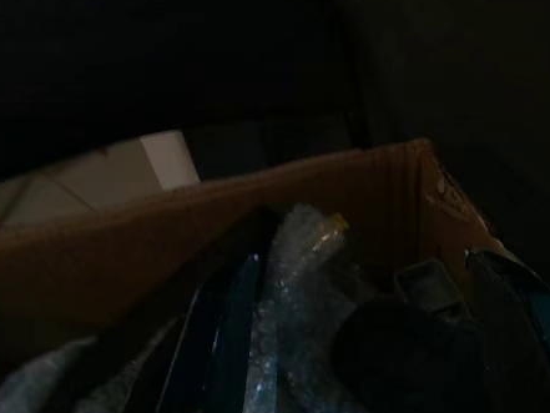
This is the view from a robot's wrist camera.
The camera's distance to pixel (367, 397) comes out to 12 inches.
Out of pixel (343, 383) and pixel (66, 82), closest to the camera is pixel (343, 383).
A string stretched from pixel (66, 82) to pixel (207, 237) would measure 8 inches.
